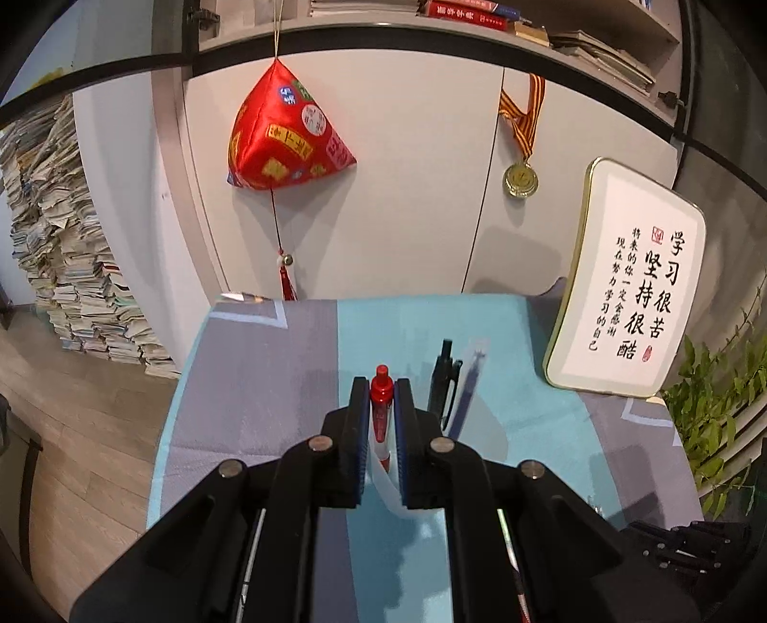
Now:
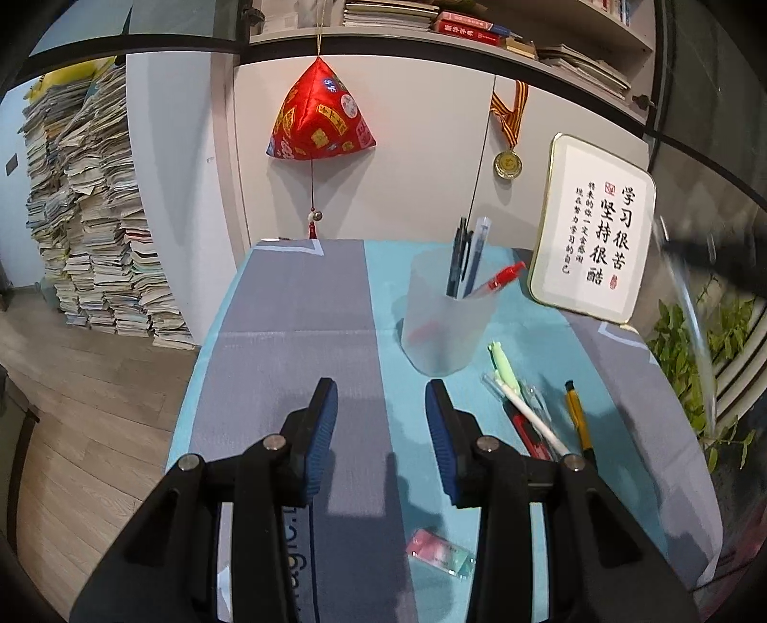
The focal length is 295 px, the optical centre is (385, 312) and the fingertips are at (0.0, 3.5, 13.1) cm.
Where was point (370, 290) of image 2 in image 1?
[339, 373]
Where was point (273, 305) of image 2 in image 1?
[231, 393]
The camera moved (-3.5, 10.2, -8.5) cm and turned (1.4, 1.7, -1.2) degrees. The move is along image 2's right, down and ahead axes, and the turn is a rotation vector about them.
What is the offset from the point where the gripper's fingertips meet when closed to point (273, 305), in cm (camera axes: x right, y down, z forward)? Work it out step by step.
In image 1: (231, 393)
Lens distortion: too large to triangulate
Depth by eye ≈ 31.4 cm
Right of the camera ≈ -12.6 cm
Down from the camera ≈ -0.9 cm
Offset = (right, down, depth) − fingertips = (-12.6, -0.9, 31.4) − (0.0, 3.5, 13.1) = (-12.6, -4.4, 18.3) cm
Would the fingertips close on that exact spot? no
